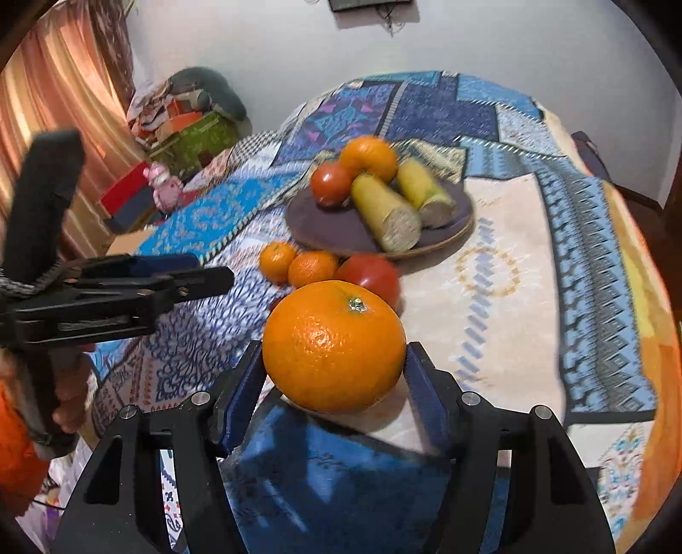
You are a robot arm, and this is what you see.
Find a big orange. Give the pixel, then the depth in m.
column 334, row 345, 0.096 m
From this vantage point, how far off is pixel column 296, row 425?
~0.132 m.
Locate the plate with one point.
column 324, row 226
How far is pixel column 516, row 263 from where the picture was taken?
~0.175 m.
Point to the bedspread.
column 503, row 273
